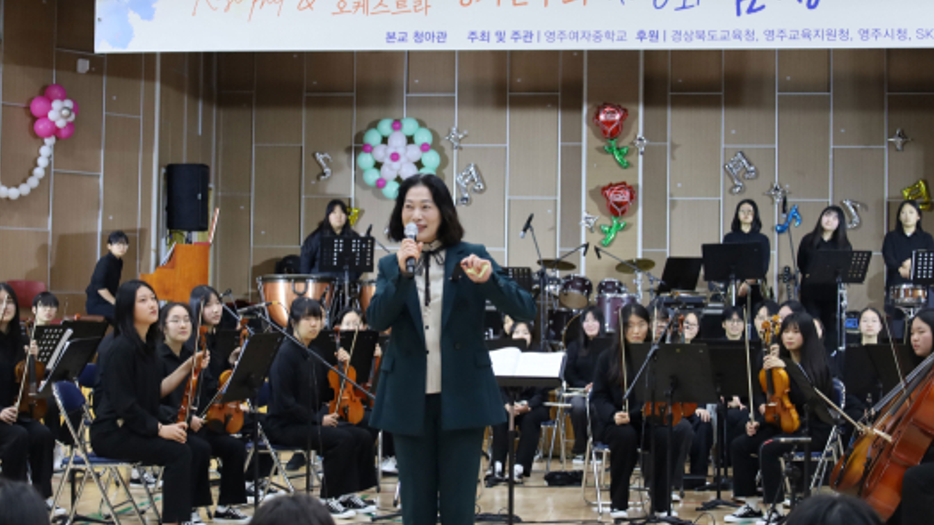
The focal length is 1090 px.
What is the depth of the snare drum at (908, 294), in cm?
1018.8
